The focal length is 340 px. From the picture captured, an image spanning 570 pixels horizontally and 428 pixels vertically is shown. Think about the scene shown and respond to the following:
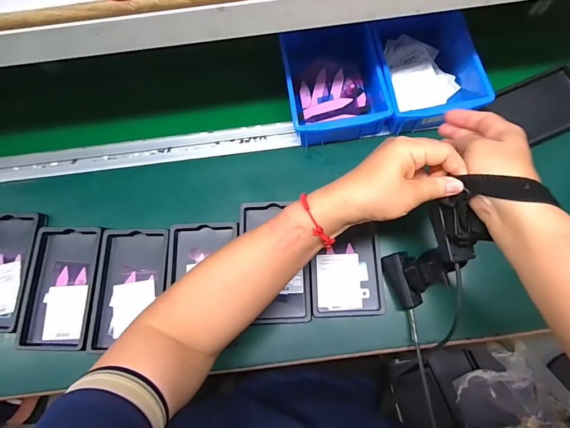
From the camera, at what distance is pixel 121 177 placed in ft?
1.701

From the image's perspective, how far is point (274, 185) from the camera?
0.503 m

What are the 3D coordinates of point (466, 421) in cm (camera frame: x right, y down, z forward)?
(37.1, 42.1, 65.9)

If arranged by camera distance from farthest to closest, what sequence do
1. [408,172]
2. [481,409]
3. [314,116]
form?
[481,409]
[314,116]
[408,172]

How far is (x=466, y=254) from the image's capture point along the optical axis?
0.333m

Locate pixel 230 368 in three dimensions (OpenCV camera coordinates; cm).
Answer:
(-6.5, 19.1, 42.4)

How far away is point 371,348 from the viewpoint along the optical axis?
0.425 meters

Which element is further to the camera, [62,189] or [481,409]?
[481,409]

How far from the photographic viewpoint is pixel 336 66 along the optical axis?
1.664ft

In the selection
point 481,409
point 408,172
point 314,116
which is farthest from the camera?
point 481,409

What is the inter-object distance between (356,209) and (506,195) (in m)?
0.127

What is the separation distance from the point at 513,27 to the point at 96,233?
0.915 meters

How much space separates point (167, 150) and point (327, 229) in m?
0.330

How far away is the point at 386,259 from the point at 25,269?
48.4 cm

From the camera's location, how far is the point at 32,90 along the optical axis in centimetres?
57.3

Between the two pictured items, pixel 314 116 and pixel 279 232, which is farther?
pixel 314 116

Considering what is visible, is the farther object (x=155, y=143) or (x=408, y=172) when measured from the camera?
(x=155, y=143)

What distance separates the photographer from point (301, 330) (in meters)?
0.446

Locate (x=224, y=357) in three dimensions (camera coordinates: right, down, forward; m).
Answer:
(-0.074, 0.179, 0.426)

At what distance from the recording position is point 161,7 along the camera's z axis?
1.029 ft

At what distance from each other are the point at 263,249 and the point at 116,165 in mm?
338

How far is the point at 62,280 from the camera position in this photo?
0.476m

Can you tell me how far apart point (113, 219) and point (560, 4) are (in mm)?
992
